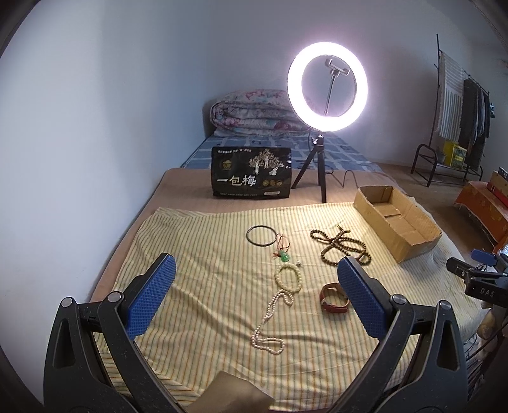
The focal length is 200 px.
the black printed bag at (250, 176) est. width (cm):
15
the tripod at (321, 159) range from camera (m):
0.55
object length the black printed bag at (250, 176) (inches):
9
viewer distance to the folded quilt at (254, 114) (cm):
122
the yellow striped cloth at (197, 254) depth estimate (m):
0.39
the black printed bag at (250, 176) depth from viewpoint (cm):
57
